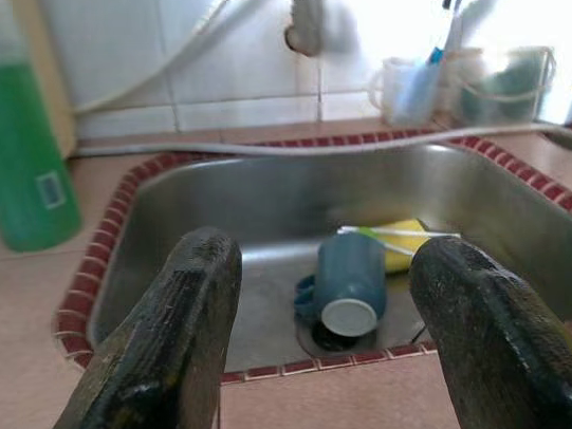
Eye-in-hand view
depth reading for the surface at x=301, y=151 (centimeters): 50.3
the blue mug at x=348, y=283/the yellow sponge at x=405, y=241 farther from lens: yellow sponge
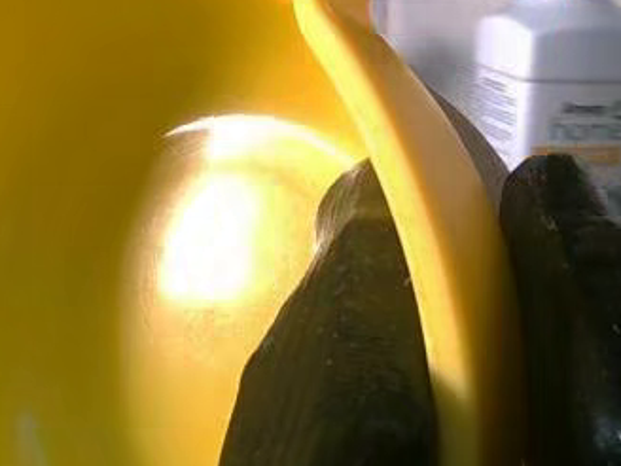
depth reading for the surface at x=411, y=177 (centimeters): 6.2
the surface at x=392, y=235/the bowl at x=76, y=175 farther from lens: bowl at x=76, y=175
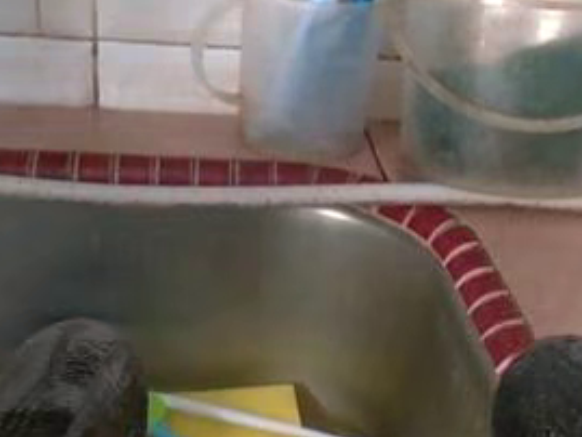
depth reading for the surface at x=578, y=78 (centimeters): 38.2
